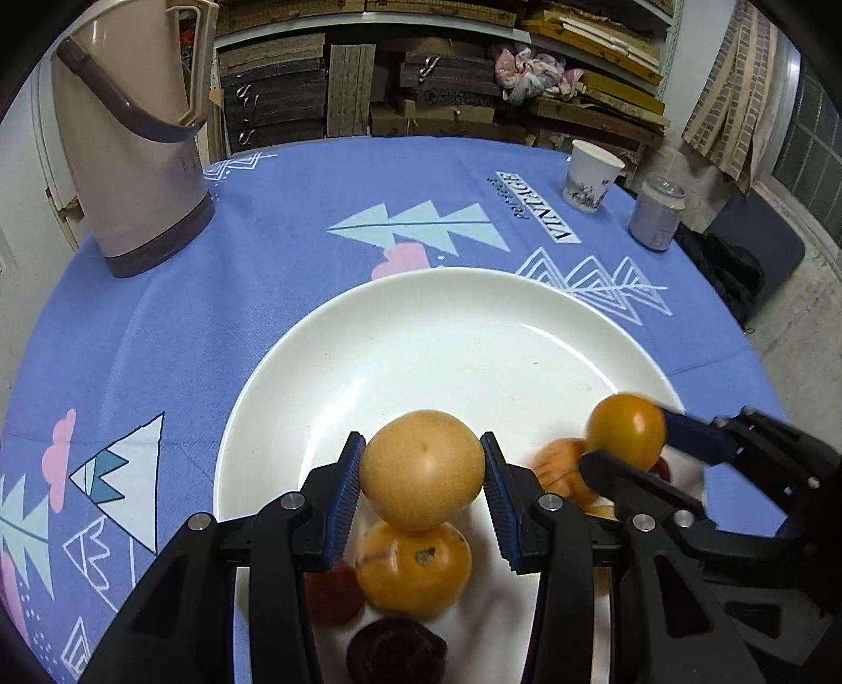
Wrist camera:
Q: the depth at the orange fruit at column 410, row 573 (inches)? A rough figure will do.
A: 4 inches.
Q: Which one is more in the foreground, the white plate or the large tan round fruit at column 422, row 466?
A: The large tan round fruit.
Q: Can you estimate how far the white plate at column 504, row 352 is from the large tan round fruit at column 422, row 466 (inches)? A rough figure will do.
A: 5 inches.
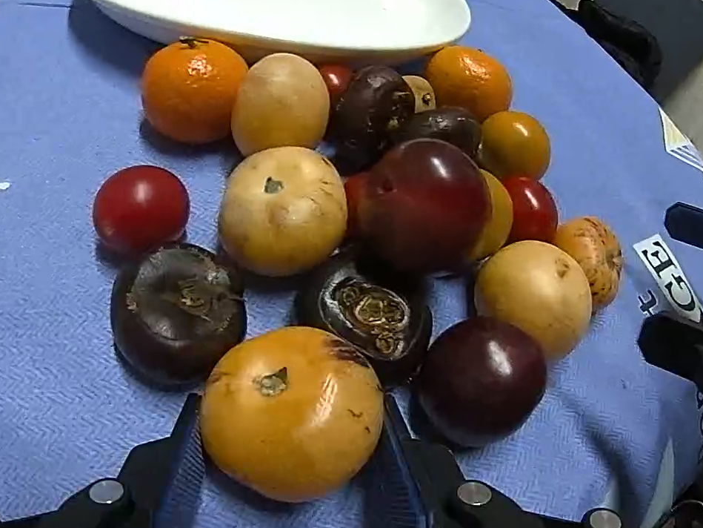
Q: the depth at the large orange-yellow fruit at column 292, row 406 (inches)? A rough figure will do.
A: 4 inches.
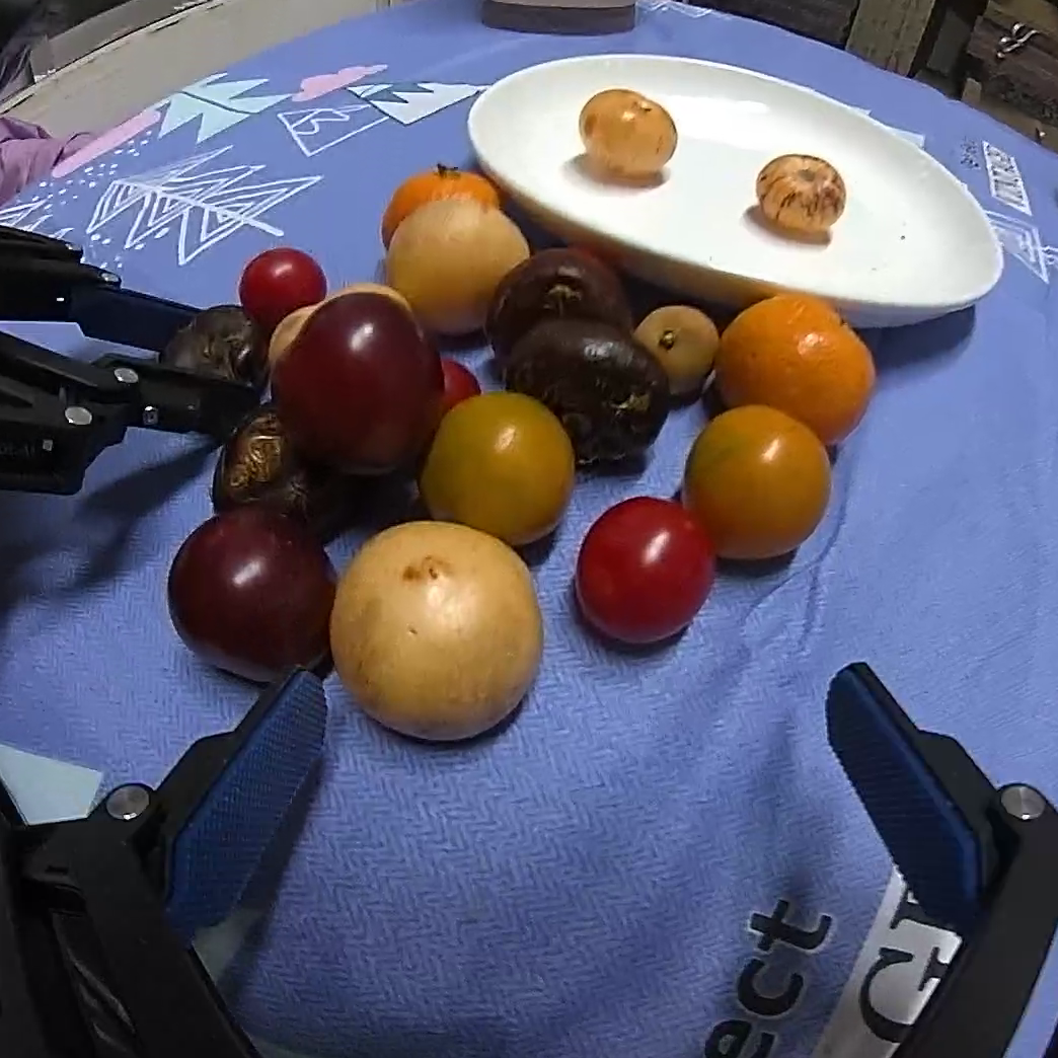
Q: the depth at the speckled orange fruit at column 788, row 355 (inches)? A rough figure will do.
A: 6 inches.
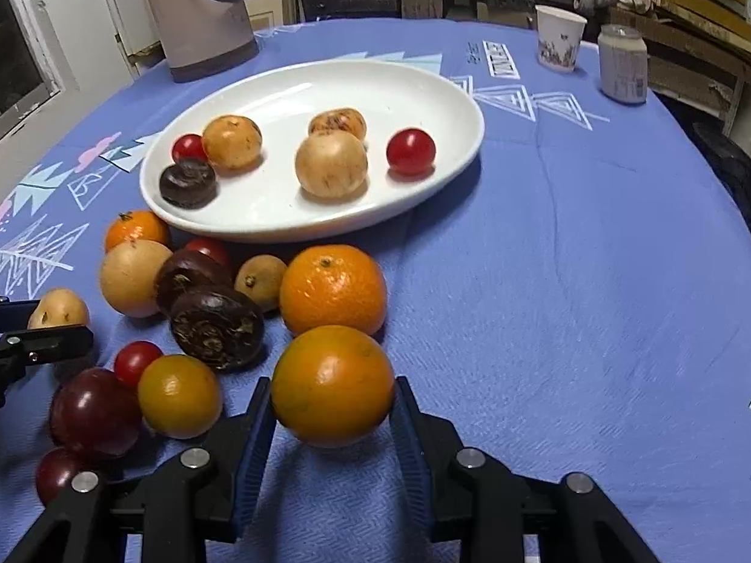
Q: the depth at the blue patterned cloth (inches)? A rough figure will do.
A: 6 inches.
